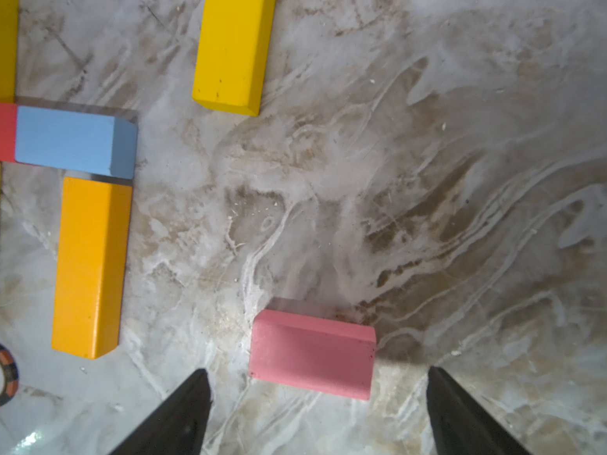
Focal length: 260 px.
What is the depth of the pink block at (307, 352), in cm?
12.2
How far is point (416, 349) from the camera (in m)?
0.13
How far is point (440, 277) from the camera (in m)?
0.13
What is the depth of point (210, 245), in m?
0.15
